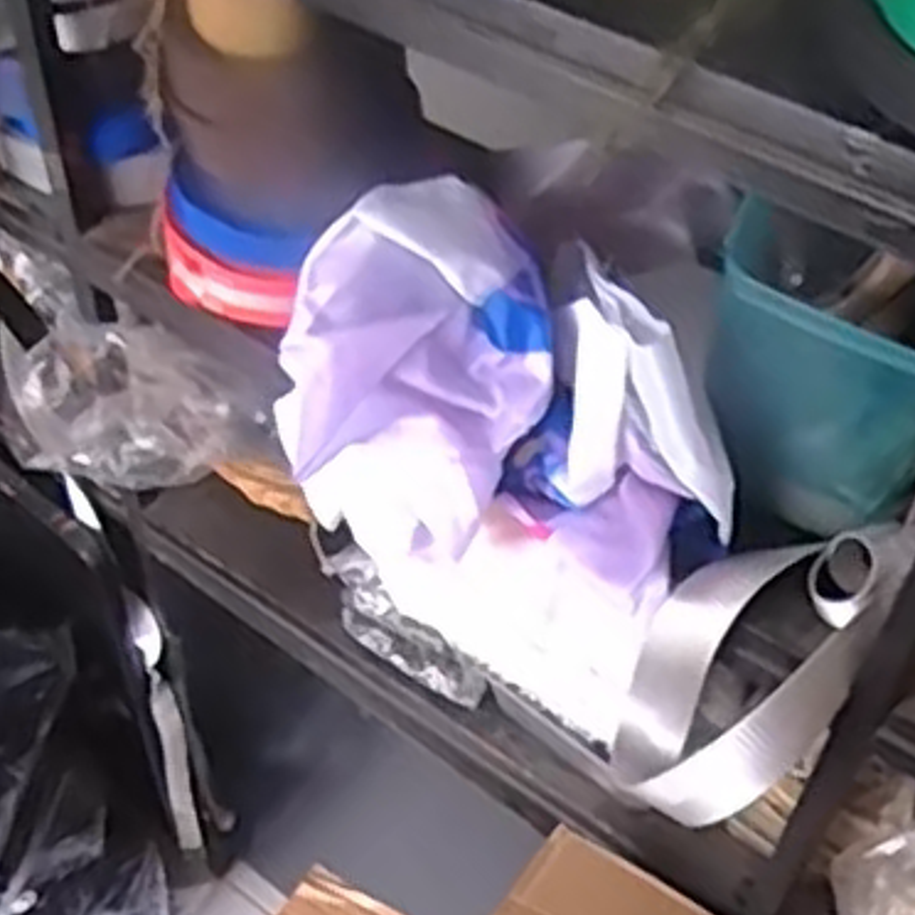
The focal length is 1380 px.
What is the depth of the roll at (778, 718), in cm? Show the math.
Opposite edges: (829, 539), (701, 829)
Real span ≈ 16.2 cm
Span in the image = √((829 − 701)² + (829 − 539)²) = 317 px
Depth = focal length × real span ÷ span in the image = 1380 × 16.2 ÷ 317 = 70.5 cm
